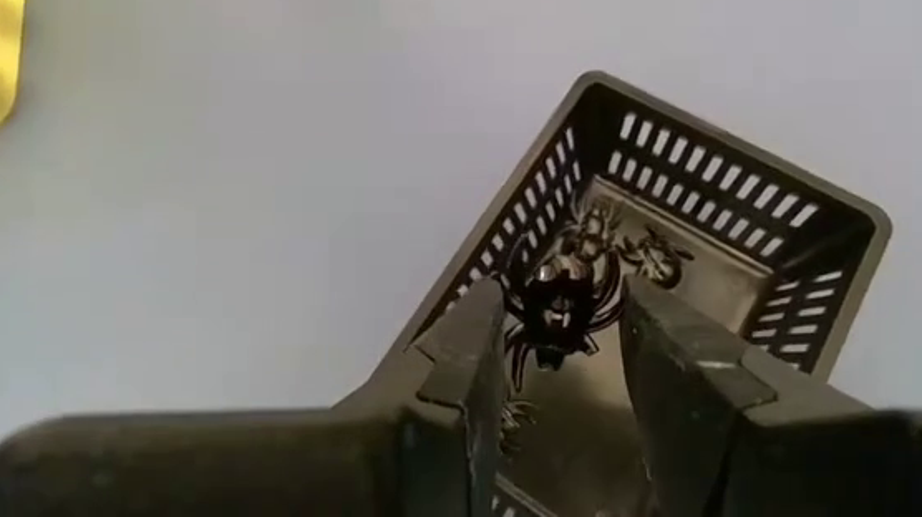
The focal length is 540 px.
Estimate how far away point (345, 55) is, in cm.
27.3
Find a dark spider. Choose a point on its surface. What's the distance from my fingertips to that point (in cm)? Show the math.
Where the fingertips would meet: at (563, 310), depth: about 10.9 cm
Dark spider: at (652, 254), depth: about 22.1 cm
Ahead = object depth - fingertip depth = 22.1 - 10.9 = 11.2 cm
Right of the fingertips: about 4.7 cm
Down from the fingertips: about -0.4 cm
Straight-line distance = sqrt(ahead^2 + right^2 + down^2) = sqrt(11.2^2 + 4.7^2 + (-0.4)^2) = 12.2 cm
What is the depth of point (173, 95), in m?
0.275
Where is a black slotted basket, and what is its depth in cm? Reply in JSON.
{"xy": [791, 236], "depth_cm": 19.4}
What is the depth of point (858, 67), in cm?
24.8
